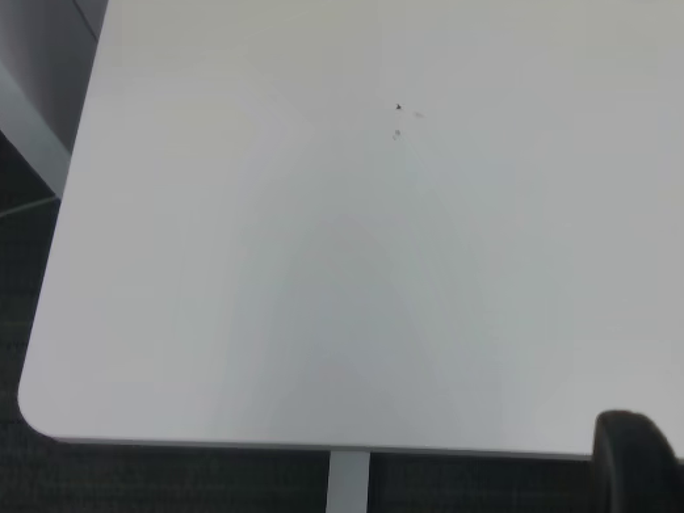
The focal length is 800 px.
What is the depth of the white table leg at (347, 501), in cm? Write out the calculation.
True size ~ 6.3 cm
Edge pixels: (327, 500), (367, 502)
Size in pixels = sqrt((367 - 327)**2 + (502 - 500)**2) = 40 px
Distance = focal length * true size / size in pixels = 800 * 6.3 / 40 = 126.0 cm
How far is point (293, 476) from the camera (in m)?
1.327
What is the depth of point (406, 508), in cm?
130.4
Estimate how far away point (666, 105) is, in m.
0.558
